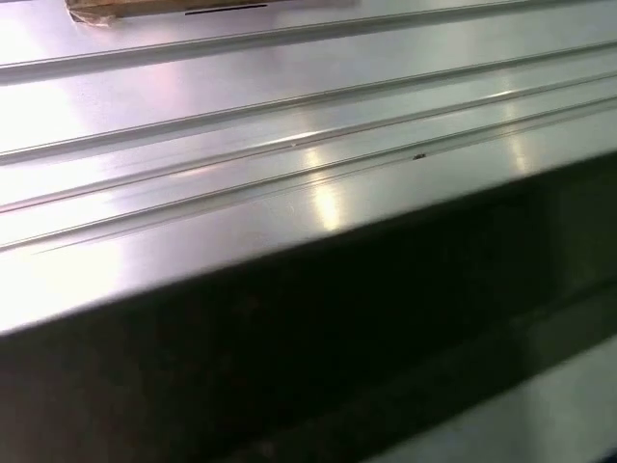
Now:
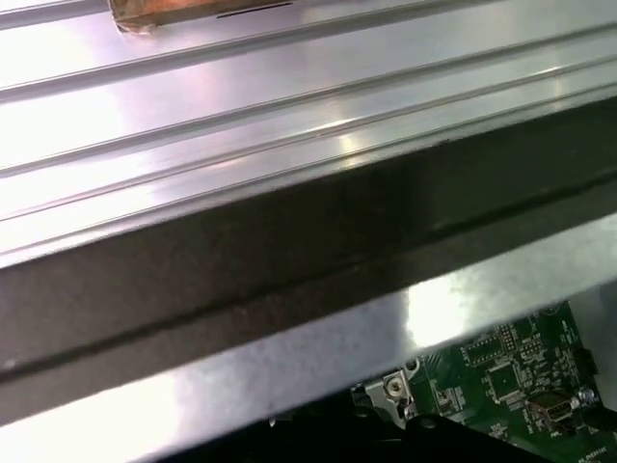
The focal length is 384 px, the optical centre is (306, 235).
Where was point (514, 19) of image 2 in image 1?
[474, 41]
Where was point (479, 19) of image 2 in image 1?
[444, 38]
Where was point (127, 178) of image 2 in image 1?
[83, 184]
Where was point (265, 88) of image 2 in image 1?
[235, 93]
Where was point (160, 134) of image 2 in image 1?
[121, 137]
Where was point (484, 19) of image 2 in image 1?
[448, 38]
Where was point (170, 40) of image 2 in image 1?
[132, 35]
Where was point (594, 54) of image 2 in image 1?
[541, 79]
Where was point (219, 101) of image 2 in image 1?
[186, 104]
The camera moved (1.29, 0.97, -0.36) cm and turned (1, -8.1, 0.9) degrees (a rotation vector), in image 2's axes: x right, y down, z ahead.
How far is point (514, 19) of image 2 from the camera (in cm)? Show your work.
In image 1: (474, 41)
Lens distortion: small
With the camera's turn undone = (474, 41) rotated by (-1, 8.1, -0.9) degrees = (538, 32)
Disparity in x = 538 - 514 = 24 px
Pixels from centre = 538 - 306 = 232 px
Depth = (focal length · move right - pixels from centre · move ahead) / disparity = (384 · 1.29 - 232 · (-0.36)) / 24 = (495.36 - (-83.52)) / 24 = 578.88 / 24 = 24.1 cm
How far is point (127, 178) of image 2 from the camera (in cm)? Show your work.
In image 1: (83, 184)
Lens distortion: small
With the camera's turn undone = (83, 184) rotated by (-1, 8.1, -0.9) degrees = (150, 197)
Disparity in x = 150 - 127 = 23 px
Pixels from centre = 150 - 306 = -156 px
Depth = (focal length · move right - pixels from centre · move ahead) / disparity = (384 · 1.29 - (-156) · (-0.36)) / 23 = (495.36 - 56.16) / 23 = 439.2 / 23 = 19.1 cm
